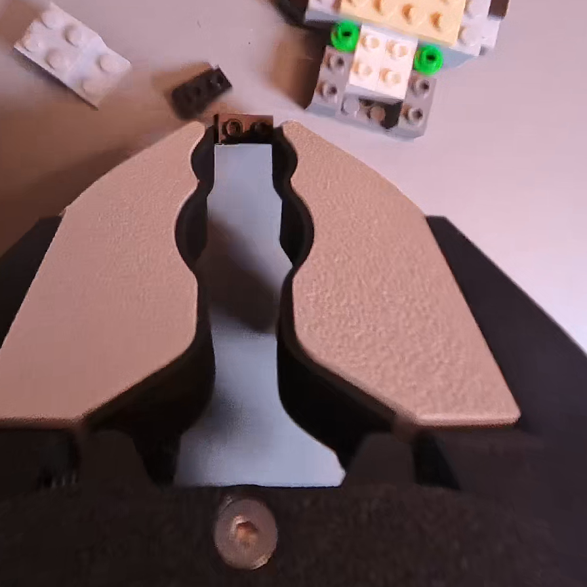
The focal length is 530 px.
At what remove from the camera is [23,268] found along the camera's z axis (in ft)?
0.268

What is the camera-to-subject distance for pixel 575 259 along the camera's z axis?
16.6 cm

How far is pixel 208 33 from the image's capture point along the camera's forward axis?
140 millimetres

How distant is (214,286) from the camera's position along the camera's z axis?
152 millimetres

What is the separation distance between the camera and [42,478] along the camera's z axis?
6.2 cm

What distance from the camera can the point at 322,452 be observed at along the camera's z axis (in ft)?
0.535

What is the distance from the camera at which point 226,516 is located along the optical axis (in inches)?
2.28

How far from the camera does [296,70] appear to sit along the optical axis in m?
0.145

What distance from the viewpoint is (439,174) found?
0.156 meters
